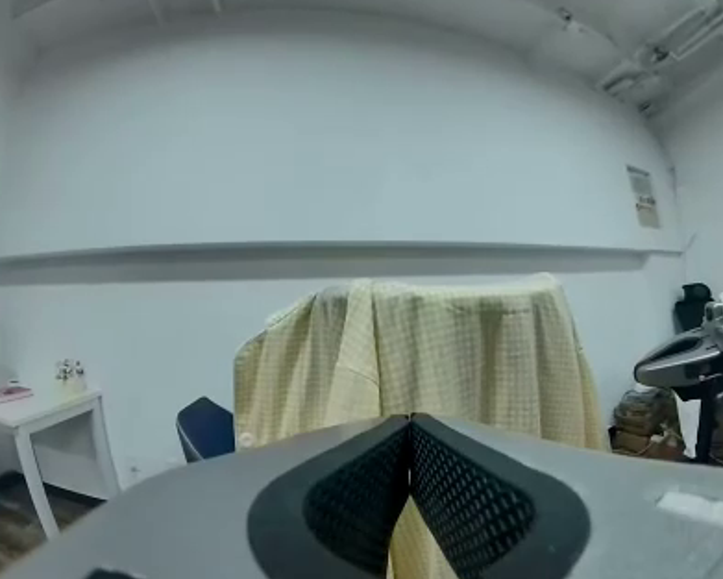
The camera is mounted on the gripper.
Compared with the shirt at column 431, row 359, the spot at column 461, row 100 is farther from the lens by 1.2 m.
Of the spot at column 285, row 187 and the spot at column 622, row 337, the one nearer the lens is the spot at column 285, row 187.
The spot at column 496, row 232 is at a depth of 1.4 m.
